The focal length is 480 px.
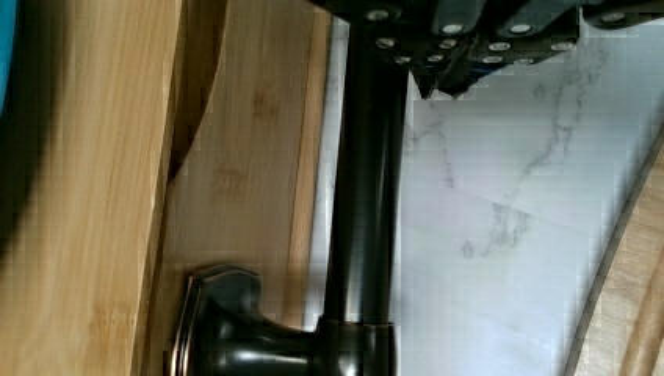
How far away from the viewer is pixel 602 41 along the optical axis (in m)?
0.202

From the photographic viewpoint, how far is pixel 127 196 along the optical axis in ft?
0.447

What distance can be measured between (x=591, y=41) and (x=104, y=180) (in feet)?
0.636

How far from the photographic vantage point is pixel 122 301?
13.2cm

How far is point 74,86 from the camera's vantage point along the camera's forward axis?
14.7 cm

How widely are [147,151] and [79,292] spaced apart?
0.044m

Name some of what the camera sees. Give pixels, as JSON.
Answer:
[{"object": "black bar handle", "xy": [364, 195]}]

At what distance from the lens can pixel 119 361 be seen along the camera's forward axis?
130mm

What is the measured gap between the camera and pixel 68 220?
14.1 centimetres

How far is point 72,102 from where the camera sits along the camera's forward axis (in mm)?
146

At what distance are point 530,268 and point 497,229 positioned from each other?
20 millimetres

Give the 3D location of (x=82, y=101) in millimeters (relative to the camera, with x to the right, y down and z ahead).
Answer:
(-77, -25, 145)

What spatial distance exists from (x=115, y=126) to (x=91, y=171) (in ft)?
0.049

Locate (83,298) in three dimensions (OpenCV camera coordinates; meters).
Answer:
(-0.072, 0.032, 0.136)

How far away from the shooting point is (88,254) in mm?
138
